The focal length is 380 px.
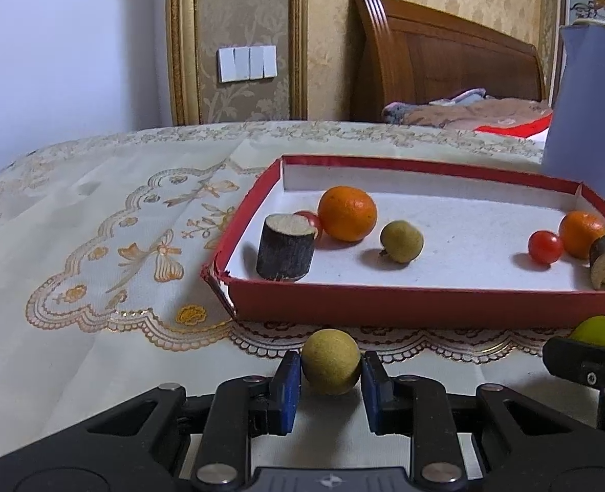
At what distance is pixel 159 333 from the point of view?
0.203m

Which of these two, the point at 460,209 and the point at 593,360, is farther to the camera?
the point at 460,209

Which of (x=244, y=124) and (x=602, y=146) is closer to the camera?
(x=602, y=146)

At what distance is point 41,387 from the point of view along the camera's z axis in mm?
163

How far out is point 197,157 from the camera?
48.5 centimetres

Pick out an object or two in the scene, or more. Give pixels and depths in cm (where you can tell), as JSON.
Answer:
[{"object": "cream embroidered cloth", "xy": [78, 246], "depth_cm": 29.1}, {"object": "red tray", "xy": [452, 298], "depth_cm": 18.1}, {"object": "red tomato", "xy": [309, 219]}, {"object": "dark wood stub", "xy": [285, 248], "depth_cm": 22.8}, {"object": "yellow-brown fruit", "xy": [402, 242], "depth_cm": 24.5}, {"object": "wooden headboard", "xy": [441, 66], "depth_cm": 135.3}]

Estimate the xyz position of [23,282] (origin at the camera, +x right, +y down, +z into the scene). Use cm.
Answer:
(-22.3, 2.5, 24.6)

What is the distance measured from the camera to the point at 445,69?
4.494ft

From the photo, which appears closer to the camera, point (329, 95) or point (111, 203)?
point (111, 203)

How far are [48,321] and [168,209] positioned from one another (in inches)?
6.49

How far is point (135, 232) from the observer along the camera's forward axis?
0.308 meters

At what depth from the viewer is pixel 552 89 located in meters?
2.630

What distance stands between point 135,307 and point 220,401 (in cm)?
15.6

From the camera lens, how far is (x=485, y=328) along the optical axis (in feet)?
0.649

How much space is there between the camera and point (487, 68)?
1592 millimetres

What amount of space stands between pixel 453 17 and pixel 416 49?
390 mm

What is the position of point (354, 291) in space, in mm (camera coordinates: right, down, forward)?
(25, 22, 183)

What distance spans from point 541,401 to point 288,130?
1.731ft
